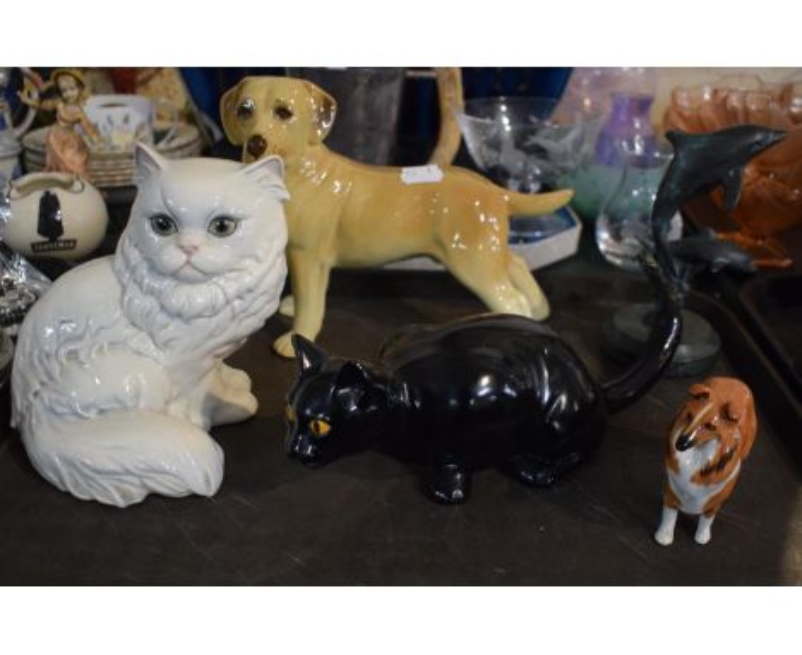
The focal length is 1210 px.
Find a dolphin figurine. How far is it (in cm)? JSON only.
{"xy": [703, 177], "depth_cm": 80.1}
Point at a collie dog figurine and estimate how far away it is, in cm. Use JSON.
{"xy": [706, 453], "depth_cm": 66.0}
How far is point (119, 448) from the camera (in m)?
0.70
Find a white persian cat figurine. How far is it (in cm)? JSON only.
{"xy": [153, 335], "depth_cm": 71.1}
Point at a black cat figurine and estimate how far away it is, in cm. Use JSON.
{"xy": [468, 398], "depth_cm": 69.1}
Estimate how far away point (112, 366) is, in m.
0.71
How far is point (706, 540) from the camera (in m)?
0.71
